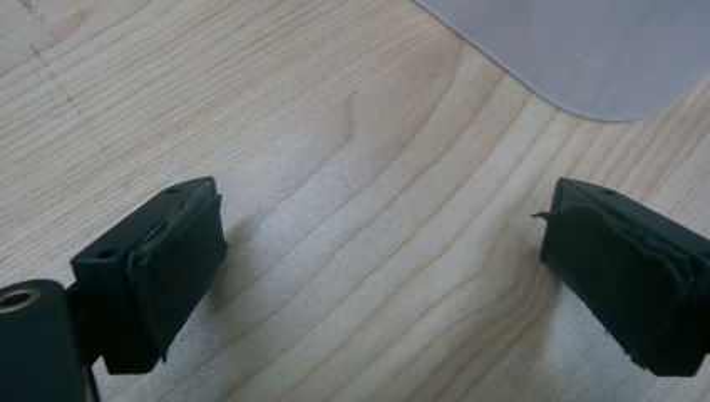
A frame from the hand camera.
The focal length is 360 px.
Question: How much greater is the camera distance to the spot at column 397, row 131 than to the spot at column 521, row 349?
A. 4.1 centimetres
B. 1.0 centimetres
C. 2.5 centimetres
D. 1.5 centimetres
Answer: C

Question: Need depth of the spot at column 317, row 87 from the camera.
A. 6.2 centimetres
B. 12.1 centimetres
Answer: B

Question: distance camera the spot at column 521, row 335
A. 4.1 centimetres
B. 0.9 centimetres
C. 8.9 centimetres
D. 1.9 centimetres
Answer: C

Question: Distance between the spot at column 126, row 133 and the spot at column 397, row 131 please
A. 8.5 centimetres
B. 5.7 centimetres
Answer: A

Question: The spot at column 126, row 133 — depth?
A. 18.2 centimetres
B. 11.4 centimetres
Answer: B

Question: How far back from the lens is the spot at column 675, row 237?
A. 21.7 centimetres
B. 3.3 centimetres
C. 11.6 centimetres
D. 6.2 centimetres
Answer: D

